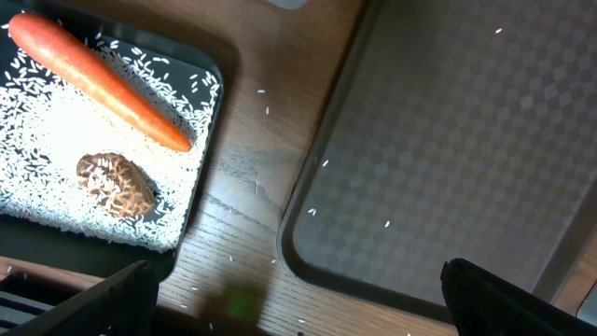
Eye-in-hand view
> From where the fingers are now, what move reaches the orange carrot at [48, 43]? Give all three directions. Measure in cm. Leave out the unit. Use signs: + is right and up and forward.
[-17.3, 5.9, 15.1]
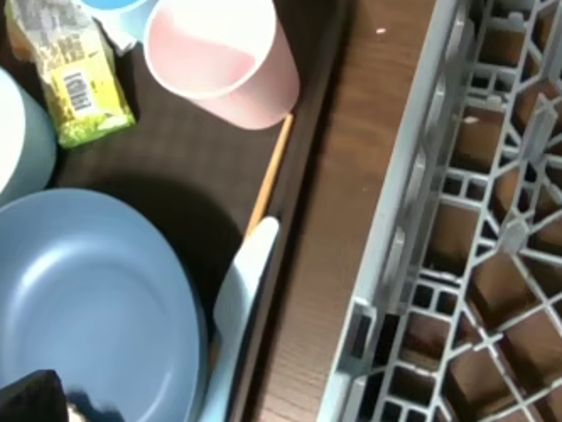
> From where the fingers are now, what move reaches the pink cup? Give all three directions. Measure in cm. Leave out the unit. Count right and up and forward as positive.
[-6.9, 2.1, 26.8]
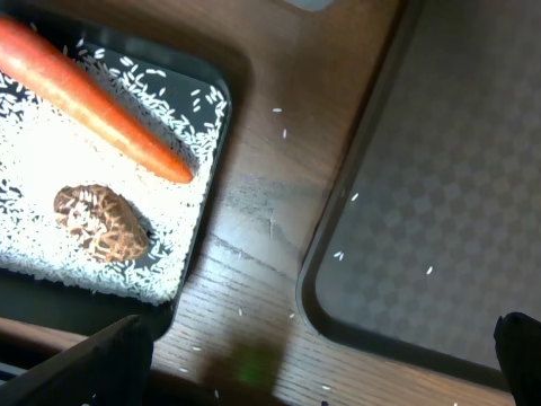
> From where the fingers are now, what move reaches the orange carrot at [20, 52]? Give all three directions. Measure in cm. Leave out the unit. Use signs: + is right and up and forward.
[-17.3, 5.9, 15.1]
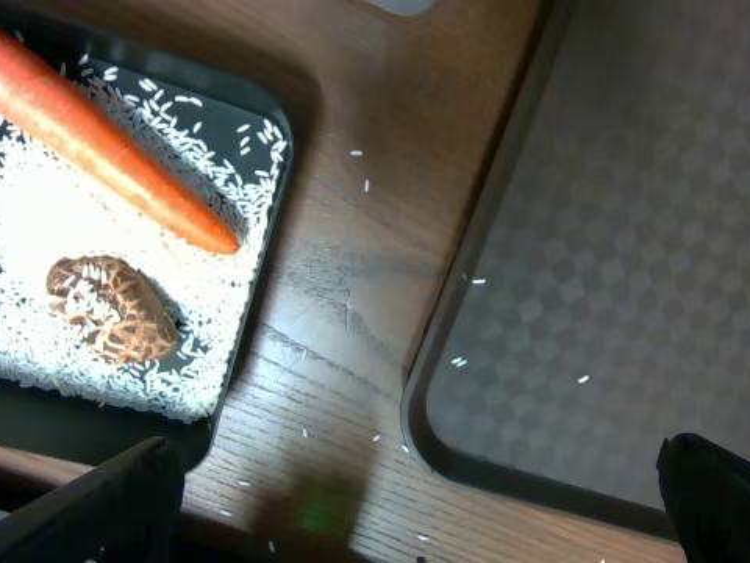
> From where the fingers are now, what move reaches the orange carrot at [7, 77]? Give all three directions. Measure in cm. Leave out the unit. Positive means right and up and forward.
[-17.1, 5.7, 15.1]
